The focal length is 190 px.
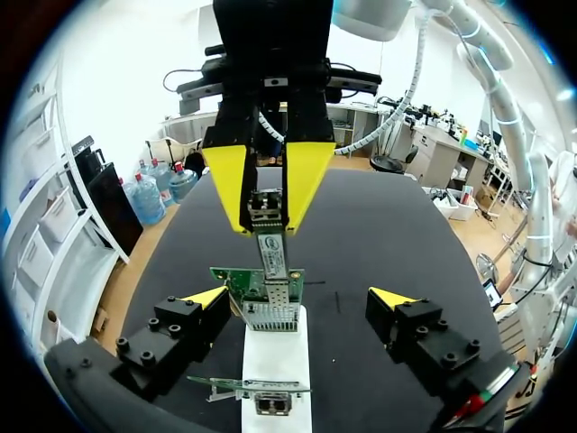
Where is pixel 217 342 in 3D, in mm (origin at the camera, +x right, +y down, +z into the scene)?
(-105, 161, 197)

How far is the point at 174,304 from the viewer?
0.07 metres

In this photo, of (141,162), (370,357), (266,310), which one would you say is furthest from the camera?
(141,162)

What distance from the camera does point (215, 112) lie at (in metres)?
1.82

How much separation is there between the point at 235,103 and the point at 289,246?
260 mm

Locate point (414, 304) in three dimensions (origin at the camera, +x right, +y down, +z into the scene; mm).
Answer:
(58, 41, 74)

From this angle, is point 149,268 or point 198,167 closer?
point 149,268

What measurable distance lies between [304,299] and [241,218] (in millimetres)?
198

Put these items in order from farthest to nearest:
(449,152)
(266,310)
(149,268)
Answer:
(449,152) > (149,268) > (266,310)

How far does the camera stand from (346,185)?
488 millimetres

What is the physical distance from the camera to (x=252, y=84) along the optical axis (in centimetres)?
9.9

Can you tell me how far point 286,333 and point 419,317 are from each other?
18.1 centimetres

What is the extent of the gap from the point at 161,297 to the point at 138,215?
1645mm

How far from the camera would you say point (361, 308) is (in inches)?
9.61

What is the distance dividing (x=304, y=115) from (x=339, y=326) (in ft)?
0.81

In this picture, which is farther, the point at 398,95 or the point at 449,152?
the point at 398,95

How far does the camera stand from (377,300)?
0.09 m

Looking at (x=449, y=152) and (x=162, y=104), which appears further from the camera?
(x=162, y=104)

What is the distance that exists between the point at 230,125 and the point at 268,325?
7.50 inches

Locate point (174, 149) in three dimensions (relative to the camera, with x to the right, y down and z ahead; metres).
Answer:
(-1.222, -0.708, 1.501)

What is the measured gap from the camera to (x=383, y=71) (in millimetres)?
1913

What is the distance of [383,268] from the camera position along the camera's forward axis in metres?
0.30

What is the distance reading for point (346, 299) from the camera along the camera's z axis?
256 mm
